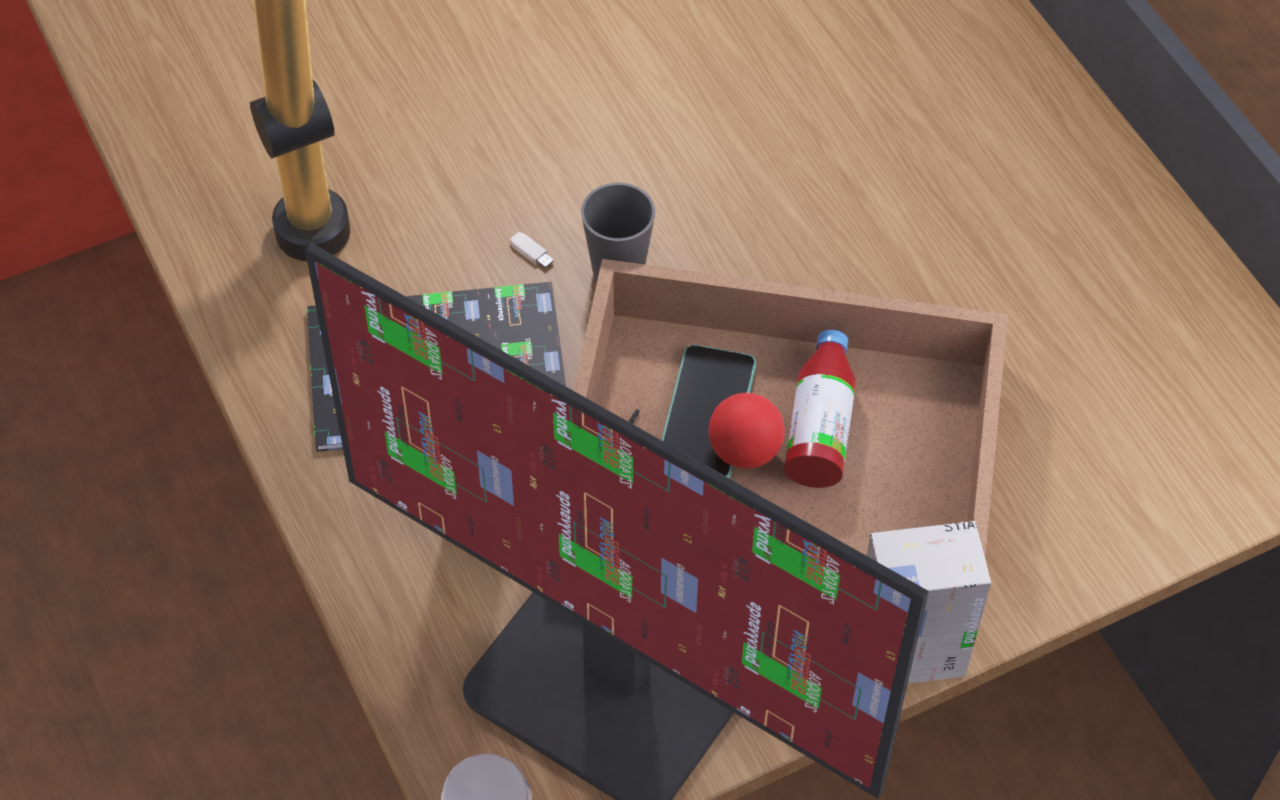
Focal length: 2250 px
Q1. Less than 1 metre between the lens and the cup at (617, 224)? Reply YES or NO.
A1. NO

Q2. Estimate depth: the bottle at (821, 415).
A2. 2.14 metres

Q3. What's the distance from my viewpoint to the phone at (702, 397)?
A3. 2.21 metres

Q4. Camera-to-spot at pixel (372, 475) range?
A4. 1.99 metres

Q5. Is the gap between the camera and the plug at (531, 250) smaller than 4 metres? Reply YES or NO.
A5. YES

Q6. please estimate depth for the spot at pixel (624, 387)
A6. 2.23 metres

